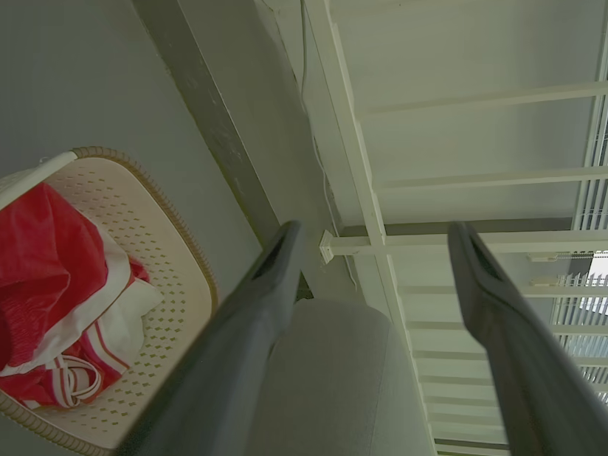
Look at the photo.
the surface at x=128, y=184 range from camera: 0.43m
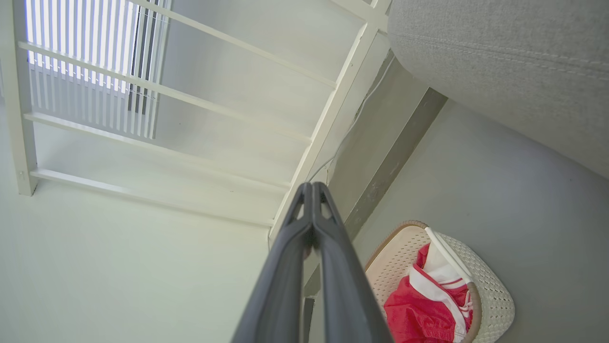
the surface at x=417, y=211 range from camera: 0.60m
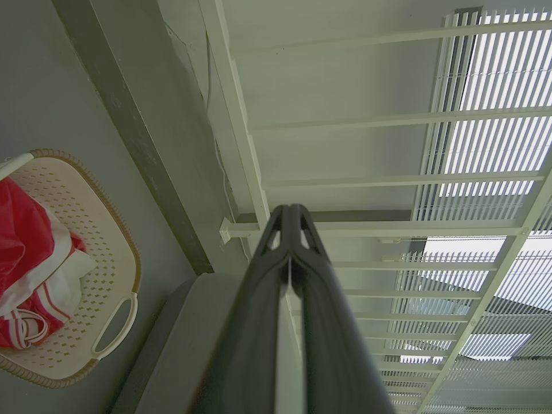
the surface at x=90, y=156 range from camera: 0.55m
